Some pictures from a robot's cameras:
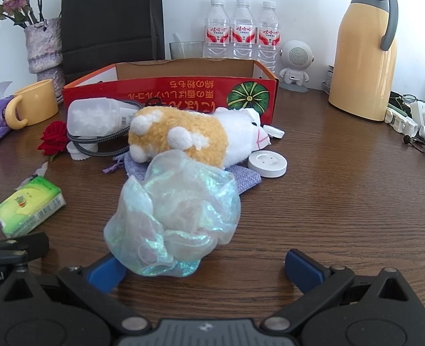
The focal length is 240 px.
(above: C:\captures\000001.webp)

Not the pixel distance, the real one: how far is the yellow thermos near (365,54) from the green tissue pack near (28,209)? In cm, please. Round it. Approx. 58 centimeters.
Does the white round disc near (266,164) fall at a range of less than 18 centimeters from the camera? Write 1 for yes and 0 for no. 0
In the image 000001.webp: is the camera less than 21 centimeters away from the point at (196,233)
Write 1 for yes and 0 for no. 1
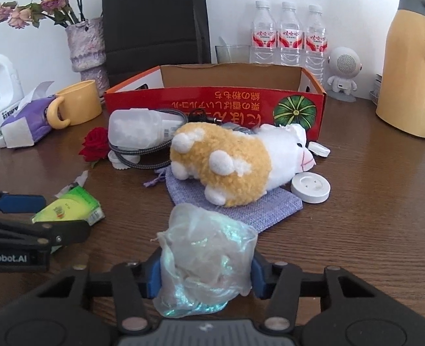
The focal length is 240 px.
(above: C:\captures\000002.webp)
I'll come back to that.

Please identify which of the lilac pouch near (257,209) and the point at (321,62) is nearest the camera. The lilac pouch near (257,209).
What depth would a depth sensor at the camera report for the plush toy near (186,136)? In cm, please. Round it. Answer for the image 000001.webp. Approx. 19 centimeters.
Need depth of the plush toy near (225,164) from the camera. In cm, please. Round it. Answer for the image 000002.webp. Approx. 18 centimeters.
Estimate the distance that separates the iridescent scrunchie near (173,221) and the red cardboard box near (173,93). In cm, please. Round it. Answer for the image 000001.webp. Approx. 26 centimeters.
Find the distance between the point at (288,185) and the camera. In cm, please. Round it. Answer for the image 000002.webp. Approx. 24 centimeters.
